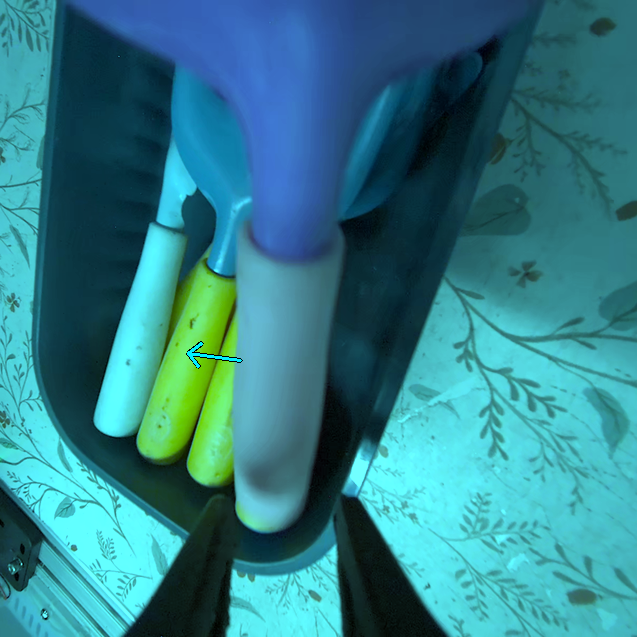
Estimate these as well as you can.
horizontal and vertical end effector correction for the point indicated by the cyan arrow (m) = left: 0.047 / up: 0.001
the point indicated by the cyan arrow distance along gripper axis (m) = 0.074
